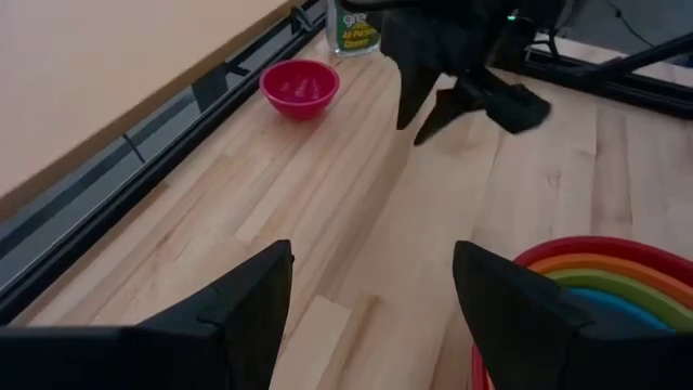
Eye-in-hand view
Checking: how far is the black frame rail @ [182, 154] from my camera right now? 48.4 centimetres
Camera distance of point [361, 362]? 33.6 centimetres
quick check: point [148, 51] or point [105, 143] closer to cam? point [105, 143]
Could you estimate how far point [201, 204] is from the camera? 44.1 centimetres
